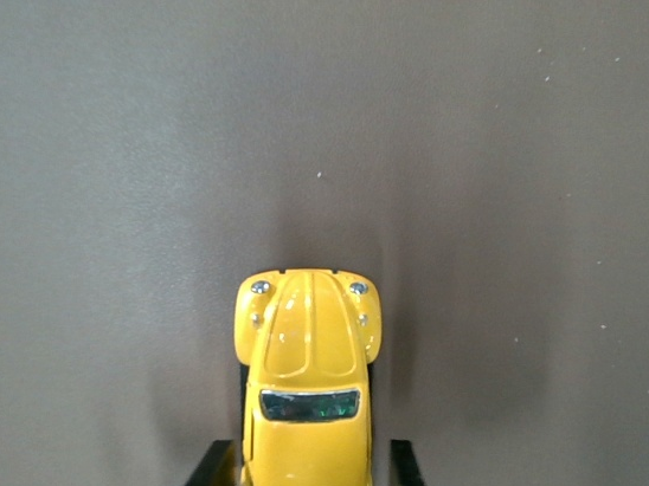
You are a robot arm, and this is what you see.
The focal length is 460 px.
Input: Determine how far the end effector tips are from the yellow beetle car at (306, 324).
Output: 6.3 centimeters.
